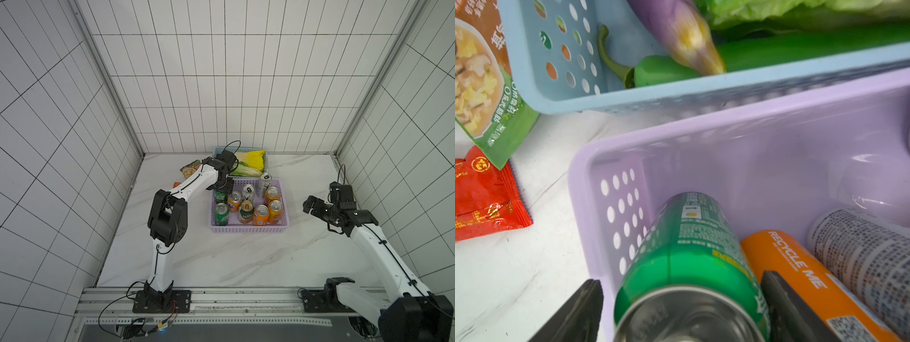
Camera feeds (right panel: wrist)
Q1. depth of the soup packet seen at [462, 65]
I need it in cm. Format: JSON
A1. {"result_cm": 15}

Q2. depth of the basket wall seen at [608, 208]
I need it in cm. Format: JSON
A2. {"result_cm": 11}

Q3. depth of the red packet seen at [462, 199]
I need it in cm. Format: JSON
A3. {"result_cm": 16}

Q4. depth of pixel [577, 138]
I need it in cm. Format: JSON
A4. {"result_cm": 17}

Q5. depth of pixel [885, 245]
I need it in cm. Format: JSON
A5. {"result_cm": 12}

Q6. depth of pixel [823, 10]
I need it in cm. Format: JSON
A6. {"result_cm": 11}

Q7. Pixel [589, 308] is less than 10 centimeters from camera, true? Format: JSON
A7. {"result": true}

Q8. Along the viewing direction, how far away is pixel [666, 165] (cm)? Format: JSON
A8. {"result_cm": 17}

